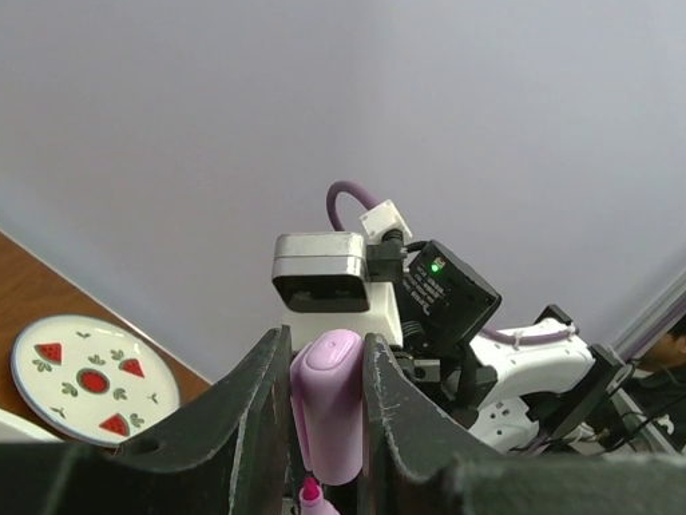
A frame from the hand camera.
How much distance lies between pixel 92,58 and the pink pen cap at 328,403, point to point in mm?
784 mm
Depth-wise, the pink pen cap at 328,403 or pixel 419,80: which comes first?
The pink pen cap at 328,403
Could you estimate how far pixel 254,371 is from the camera in mm?
108 mm
Does pixel 173,58 or pixel 407,332 sit farther from the camera?
Pixel 173,58
